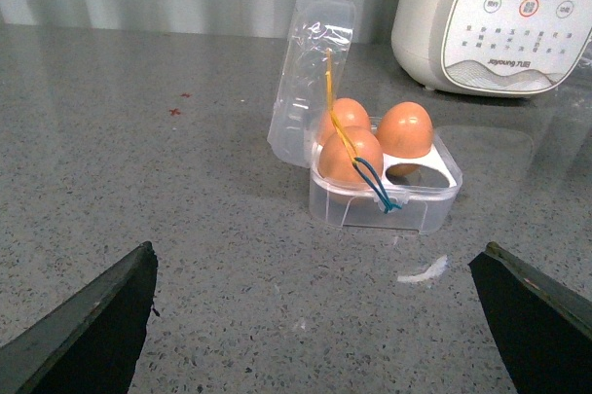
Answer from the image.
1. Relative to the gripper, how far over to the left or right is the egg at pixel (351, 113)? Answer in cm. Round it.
4 cm right to line up with the egg at pixel (351, 113).
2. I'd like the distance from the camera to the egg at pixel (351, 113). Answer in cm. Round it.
The camera is 28 cm from the egg at pixel (351, 113).
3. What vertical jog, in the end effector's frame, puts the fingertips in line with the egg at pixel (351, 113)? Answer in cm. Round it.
The gripper's vertical error to the egg at pixel (351, 113), expressed in its own frame, is 3 cm down.
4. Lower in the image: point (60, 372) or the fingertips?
In the image, point (60, 372) appears lower than the fingertips.
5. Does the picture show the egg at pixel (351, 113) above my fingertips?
Yes.
